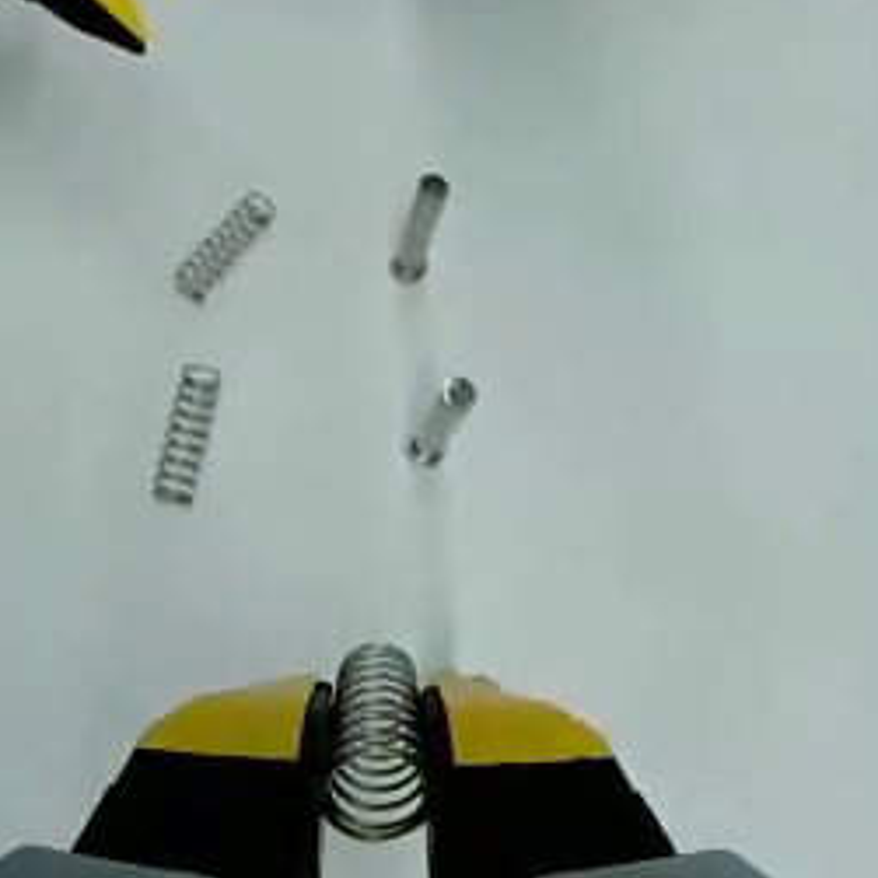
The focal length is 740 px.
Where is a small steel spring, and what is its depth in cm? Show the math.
Location: (187, 421)
Opposite edges: (171, 501), (202, 368)
Size in pixels = √((202 - 171)² + (501 - 368)²) = 137 px
Physical size ≈ 5.3 cm
Depth = focal length × physical size / size in pixels = 740 × 5.3 / 137 = 28.6 cm
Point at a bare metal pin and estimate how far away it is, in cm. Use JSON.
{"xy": [428, 201], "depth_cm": 26.7}
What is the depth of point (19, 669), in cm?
23.4
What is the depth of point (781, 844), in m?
0.230
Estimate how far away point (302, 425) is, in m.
0.285
